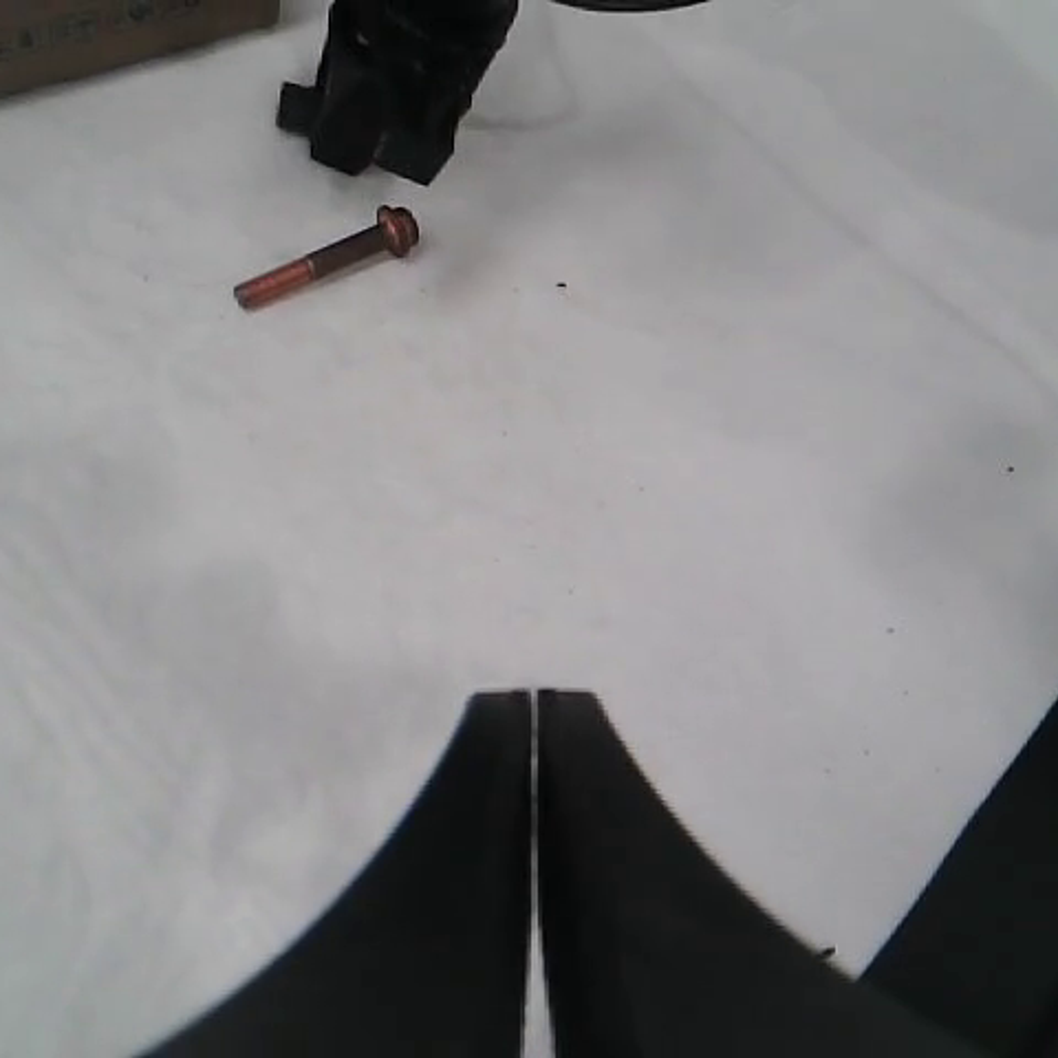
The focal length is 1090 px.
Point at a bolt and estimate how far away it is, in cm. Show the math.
Location: (331, 256)
Edges: (249, 309), (415, 219)
Span in the image = sqrt((415 - 249)**2 + (309 - 219)**2) = 189 px
Actual span ~ 7.4 cm
Depth = focal length * actual span / span in the image = 1090 * 7.4 / 189 = 42.7 cm
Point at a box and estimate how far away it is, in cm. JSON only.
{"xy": [58, 45], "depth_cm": 42.1}
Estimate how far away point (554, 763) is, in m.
0.098
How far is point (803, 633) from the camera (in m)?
0.410
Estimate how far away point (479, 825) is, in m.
0.087
